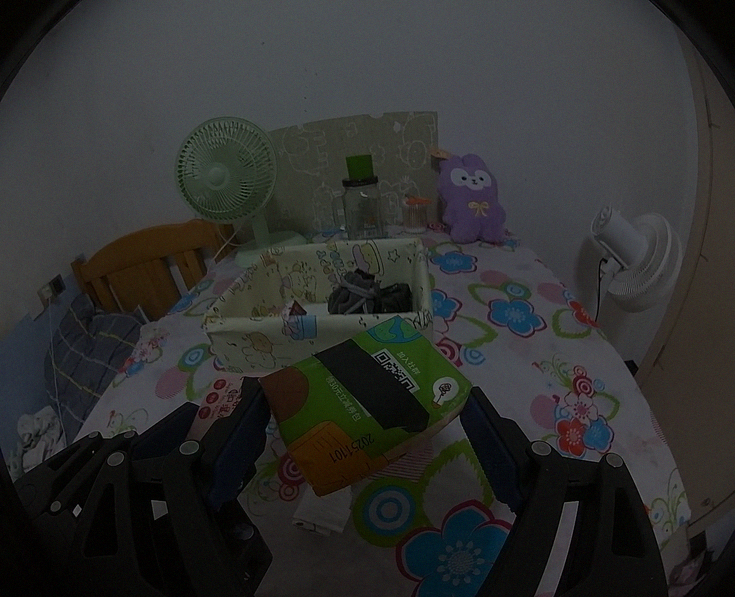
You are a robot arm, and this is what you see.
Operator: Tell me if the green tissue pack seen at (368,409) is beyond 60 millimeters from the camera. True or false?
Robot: true
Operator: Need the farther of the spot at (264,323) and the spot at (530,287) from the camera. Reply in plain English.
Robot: The spot at (530,287).
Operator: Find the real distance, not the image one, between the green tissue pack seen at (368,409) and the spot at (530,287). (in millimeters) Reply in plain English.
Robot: ~392 millimeters
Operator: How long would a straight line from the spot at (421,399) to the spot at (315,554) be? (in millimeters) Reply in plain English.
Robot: They're about 152 millimeters apart.
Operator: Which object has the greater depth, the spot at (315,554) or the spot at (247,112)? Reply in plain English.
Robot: The spot at (247,112) is the more distant one.
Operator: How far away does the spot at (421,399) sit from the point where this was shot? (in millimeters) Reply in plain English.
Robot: I'd estimate 99 millimeters.
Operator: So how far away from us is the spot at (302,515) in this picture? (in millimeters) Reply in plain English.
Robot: Approximately 151 millimeters.
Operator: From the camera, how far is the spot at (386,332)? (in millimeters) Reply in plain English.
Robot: 125 millimeters.
